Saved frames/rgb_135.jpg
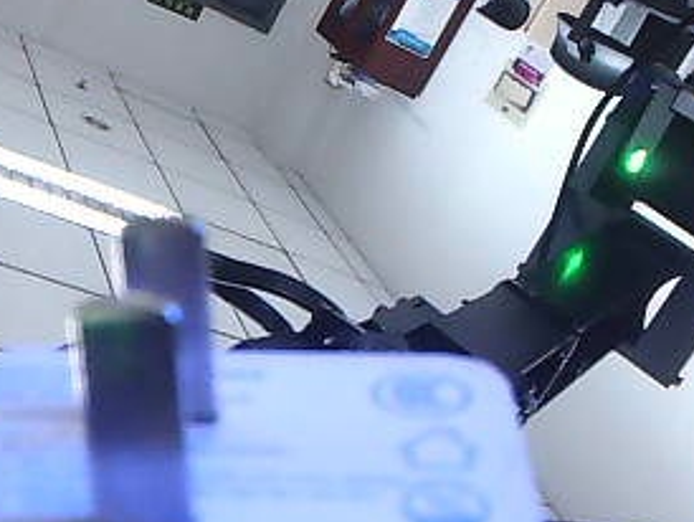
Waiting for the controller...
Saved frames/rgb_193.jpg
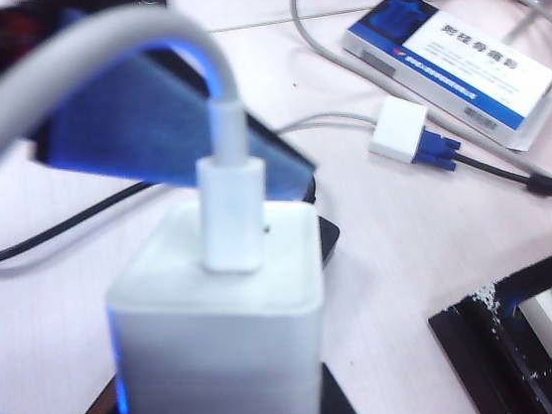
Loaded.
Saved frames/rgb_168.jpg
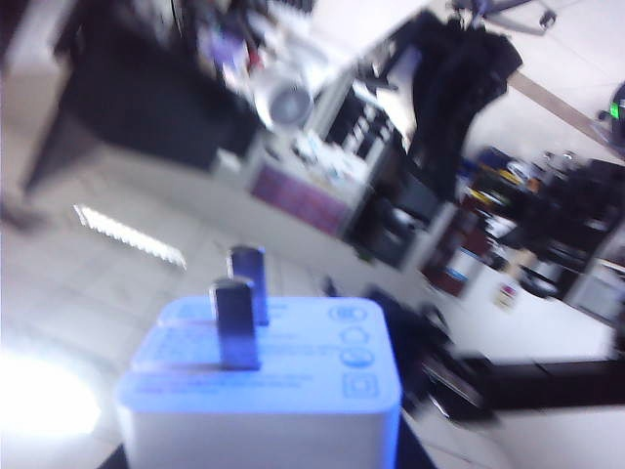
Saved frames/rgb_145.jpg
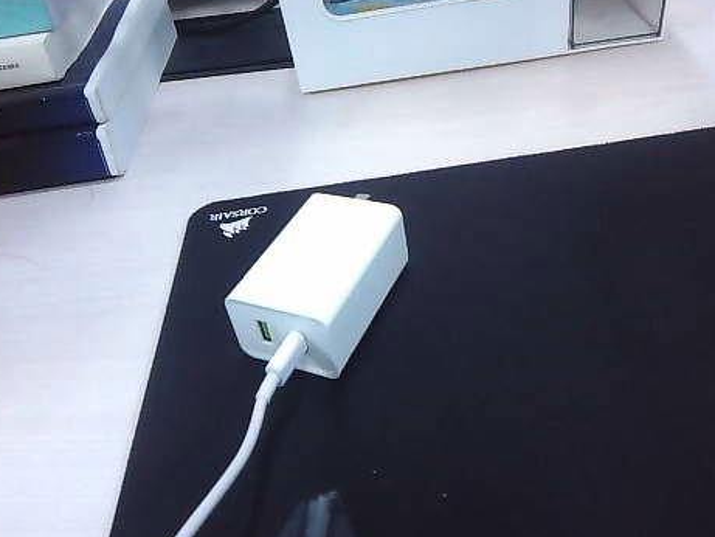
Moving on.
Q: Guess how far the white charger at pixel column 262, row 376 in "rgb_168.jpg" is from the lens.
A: 8 centimeters
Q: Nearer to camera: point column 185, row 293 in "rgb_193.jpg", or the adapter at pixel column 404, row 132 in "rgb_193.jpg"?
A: point column 185, row 293 in "rgb_193.jpg"
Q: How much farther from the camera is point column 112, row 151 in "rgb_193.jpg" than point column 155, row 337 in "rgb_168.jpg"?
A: 4 centimeters
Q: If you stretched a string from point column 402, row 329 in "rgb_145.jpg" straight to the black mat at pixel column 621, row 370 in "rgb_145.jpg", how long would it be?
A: 8 centimeters
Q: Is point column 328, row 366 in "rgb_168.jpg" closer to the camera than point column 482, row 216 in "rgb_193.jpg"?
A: yes
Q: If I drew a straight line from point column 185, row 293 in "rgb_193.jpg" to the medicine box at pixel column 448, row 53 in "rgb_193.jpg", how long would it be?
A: 45 centimeters
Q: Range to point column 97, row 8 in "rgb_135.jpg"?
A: 621 centimeters
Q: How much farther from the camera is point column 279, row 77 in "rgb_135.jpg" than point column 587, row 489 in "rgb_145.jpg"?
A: 652 centimeters
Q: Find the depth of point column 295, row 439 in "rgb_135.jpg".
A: 9 centimeters
